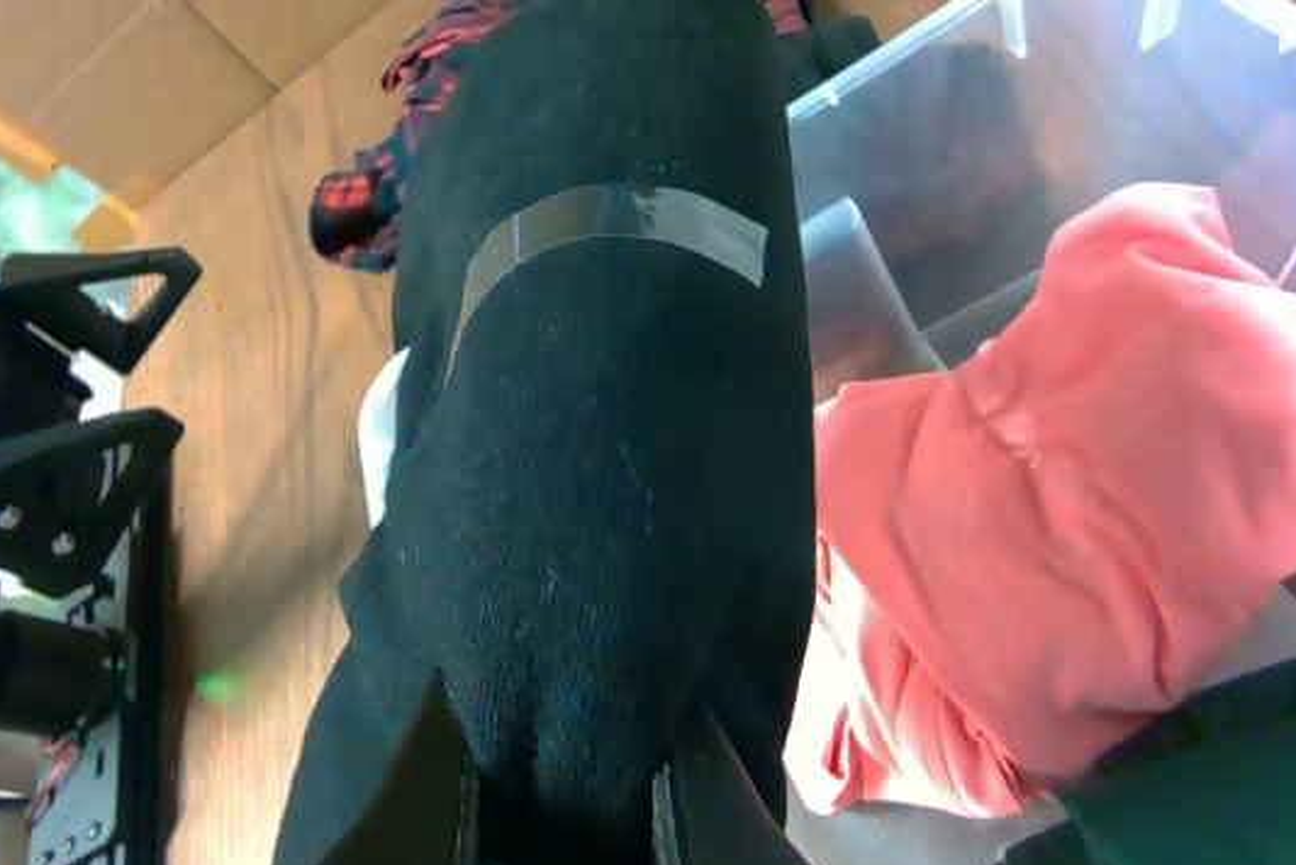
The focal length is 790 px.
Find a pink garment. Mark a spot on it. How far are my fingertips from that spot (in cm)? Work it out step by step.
Where the fingertips would meet: pixel (568, 725), depth ≈ 9.5 cm
Pink garment: pixel (1090, 488), depth ≈ 22.3 cm
Forward = object depth - fingertip depth = 22.3 - 9.5 = 12.8 cm
Right of the fingertips ≈ 14.8 cm
Down from the fingertips ≈ -2.0 cm
Distance = √(forward² + right² + down²) = √(12.8² + 14.8² + (-2.0)²) = 19.7 cm
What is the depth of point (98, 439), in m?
0.27
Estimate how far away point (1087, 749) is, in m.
0.22
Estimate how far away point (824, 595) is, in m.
0.26
